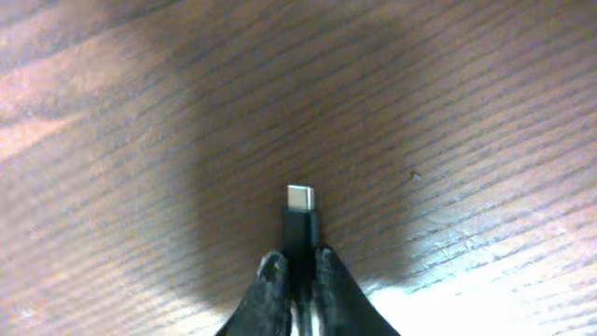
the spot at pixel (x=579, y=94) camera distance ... 8.5 centimetres
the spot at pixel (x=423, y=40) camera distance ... 8.8 centimetres
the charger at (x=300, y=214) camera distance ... 9.4 centimetres
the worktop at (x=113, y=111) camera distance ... 10.0 centimetres
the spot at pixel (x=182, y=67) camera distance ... 9.6 centimetres
